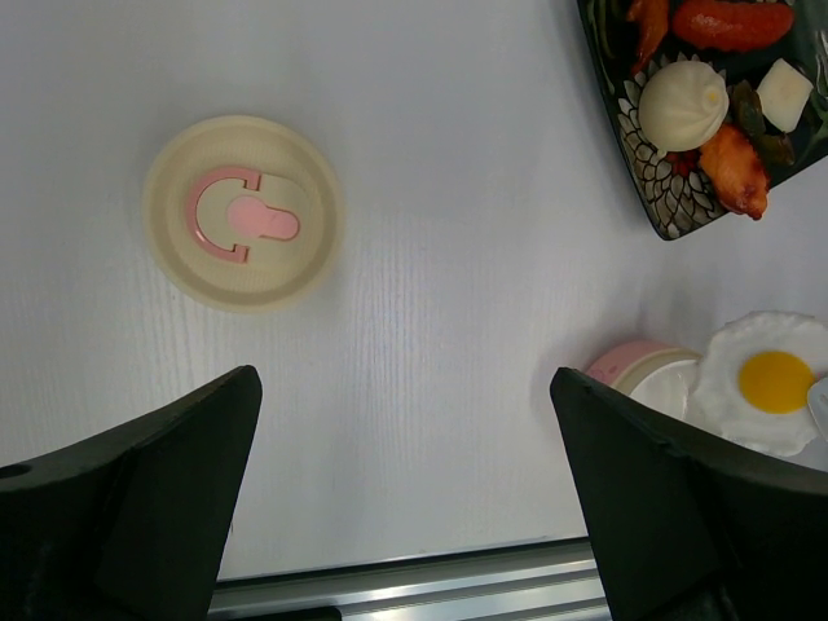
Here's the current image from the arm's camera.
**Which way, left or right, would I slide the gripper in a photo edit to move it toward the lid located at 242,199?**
Left

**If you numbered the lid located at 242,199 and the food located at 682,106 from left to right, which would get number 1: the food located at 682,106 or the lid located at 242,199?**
The lid

